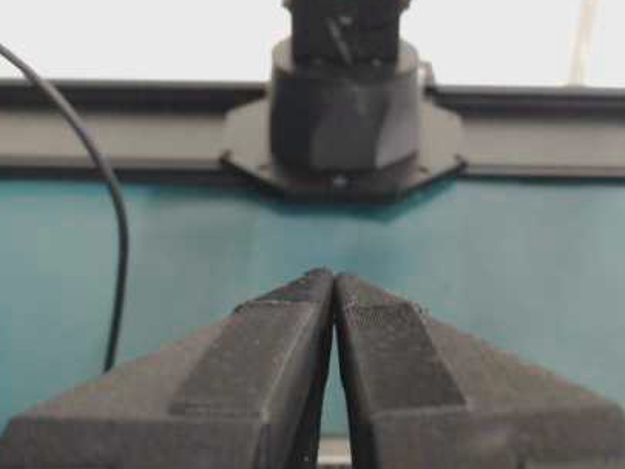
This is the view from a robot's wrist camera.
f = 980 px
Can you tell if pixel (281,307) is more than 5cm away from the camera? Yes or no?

yes

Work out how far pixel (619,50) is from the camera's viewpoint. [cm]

The estimated depth of pixel (619,50) from the camera is 106.9cm.

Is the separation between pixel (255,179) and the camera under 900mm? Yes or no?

yes

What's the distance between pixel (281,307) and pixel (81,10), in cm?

The vector from pixel (281,307) to pixel (81,10) has a length of 106.4cm.

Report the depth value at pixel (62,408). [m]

From the lens, pixel (62,408) is about 0.072m away.

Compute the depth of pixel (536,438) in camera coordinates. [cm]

The camera is separated from pixel (536,438) by 6.4cm.

